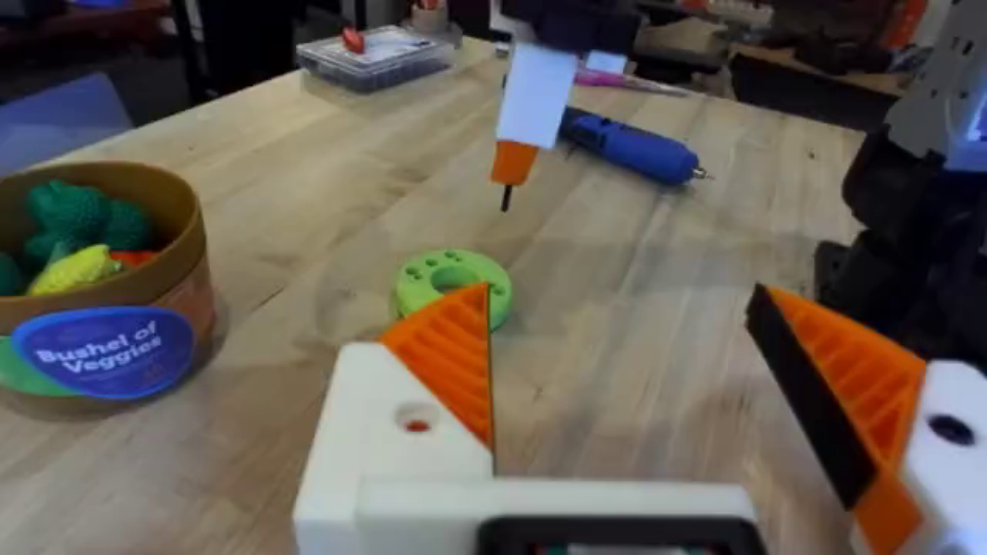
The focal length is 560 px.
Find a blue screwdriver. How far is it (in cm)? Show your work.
Position in the image: (642, 151)
Endpoints: (629, 167), (641, 130)
Size in pixels = sqrt((641 - 629)^2 + (167 - 130)^2) = 39 px
Real size: about 4.2 cm
Distance from the camera = focal length * real size / size in pixels = 560 * 4.2 / 39 = 60.3 cm
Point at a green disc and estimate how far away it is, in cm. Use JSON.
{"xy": [437, 272], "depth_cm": 43.2}
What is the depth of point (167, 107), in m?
2.688
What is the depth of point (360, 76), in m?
0.740
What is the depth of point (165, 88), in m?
2.853
